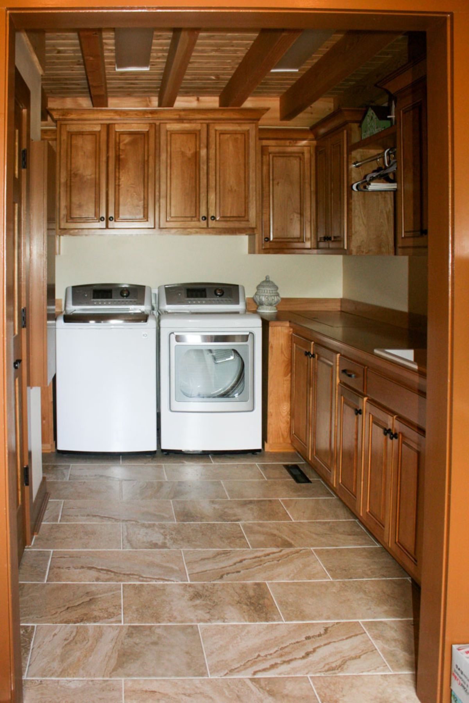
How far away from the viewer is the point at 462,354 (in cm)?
191

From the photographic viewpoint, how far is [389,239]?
4328 mm

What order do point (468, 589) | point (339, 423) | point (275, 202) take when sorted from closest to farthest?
point (468, 589) < point (339, 423) < point (275, 202)

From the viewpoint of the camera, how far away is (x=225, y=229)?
199 inches

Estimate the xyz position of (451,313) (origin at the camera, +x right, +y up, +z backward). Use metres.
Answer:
(0.58, 0.10, -1.92)

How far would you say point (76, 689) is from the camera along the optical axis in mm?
2135

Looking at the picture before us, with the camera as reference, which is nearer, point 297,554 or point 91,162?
point 297,554

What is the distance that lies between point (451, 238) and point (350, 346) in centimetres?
155

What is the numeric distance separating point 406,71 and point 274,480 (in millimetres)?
2344

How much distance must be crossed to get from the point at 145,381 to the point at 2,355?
8.99 ft

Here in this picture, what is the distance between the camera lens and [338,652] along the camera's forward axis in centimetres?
237

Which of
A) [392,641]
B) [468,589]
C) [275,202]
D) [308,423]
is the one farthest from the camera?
[275,202]

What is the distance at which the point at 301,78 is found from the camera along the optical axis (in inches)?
180

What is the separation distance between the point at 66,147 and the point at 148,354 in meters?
1.56

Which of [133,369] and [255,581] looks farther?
[133,369]

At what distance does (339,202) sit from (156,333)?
1.47m

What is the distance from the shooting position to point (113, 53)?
3967mm

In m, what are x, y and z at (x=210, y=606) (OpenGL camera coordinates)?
(-0.09, -0.96, -2.69)

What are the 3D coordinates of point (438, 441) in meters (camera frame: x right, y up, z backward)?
(0.57, -0.25, -1.97)

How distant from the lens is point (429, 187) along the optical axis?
2025 mm

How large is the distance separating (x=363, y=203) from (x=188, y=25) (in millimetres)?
2638

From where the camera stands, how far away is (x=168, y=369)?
471cm

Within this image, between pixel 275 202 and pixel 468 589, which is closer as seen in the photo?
pixel 468 589
